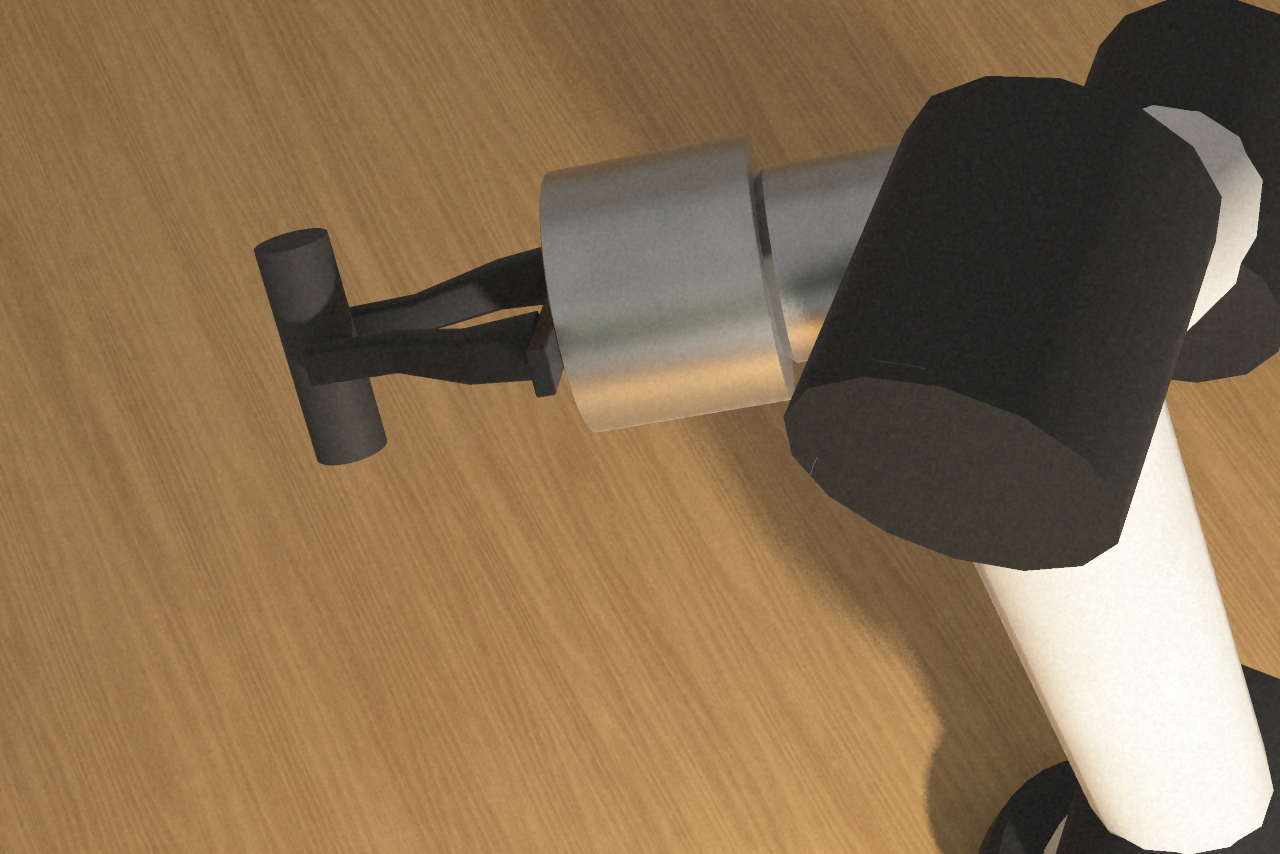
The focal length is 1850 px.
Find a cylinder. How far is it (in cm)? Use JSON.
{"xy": [316, 320], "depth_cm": 57.6}
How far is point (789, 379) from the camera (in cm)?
56.9
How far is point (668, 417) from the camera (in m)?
0.568
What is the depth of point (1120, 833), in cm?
60.0
